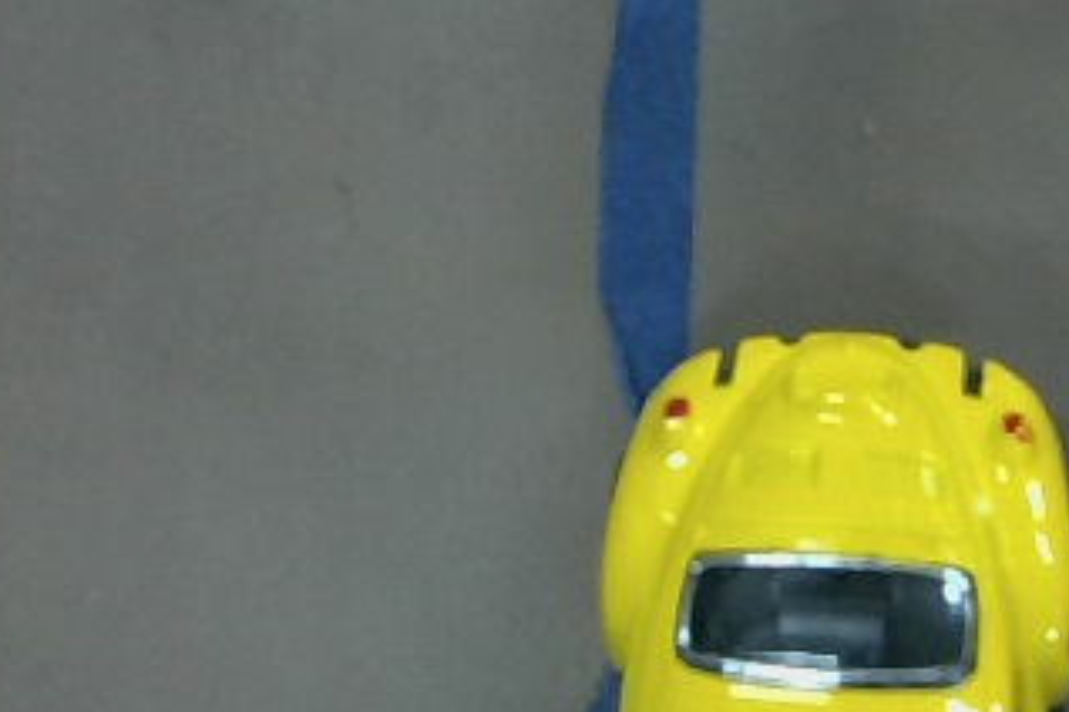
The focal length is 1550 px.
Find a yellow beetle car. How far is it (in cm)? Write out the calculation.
Position in the image: (838, 545)
Edge pixels: (619, 699), (1056, 702)
Span in the image = sqrt((1056 - 619)^2 + (702 - 699)^2) = 437 px
Actual span: about 4.2 cm
Distance = focal length * actual span / span in the image = 1550 * 4.2 / 437 = 14.9 cm
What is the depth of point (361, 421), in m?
0.173
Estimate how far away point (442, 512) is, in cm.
17.4
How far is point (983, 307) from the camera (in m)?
0.165
